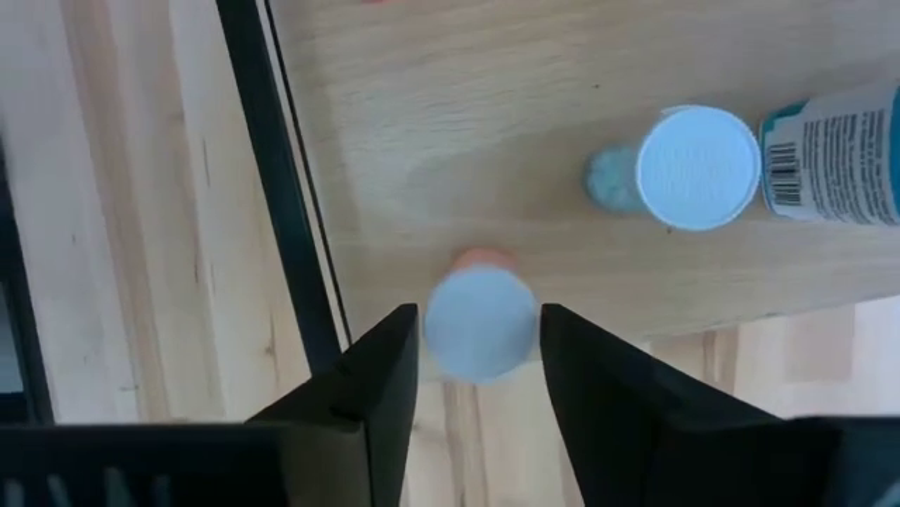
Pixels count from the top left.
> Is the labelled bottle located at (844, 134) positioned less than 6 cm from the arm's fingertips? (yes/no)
No
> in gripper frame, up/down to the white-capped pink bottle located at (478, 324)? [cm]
0.4 cm up
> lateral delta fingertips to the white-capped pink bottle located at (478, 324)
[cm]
0.4 cm left
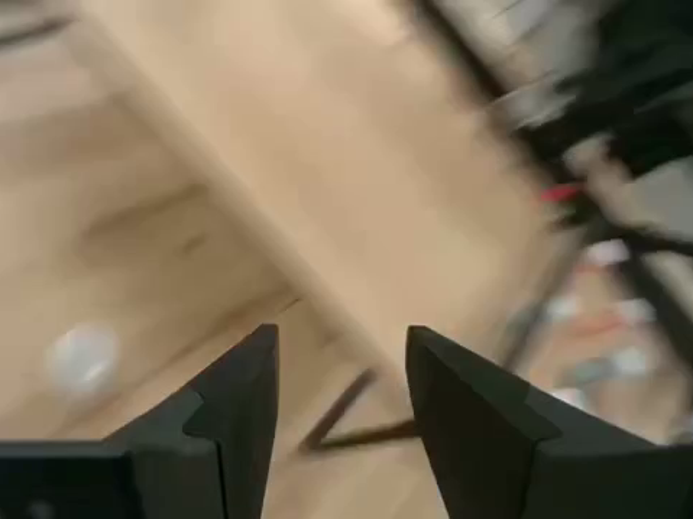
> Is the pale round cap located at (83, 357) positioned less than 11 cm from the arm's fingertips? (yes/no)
No
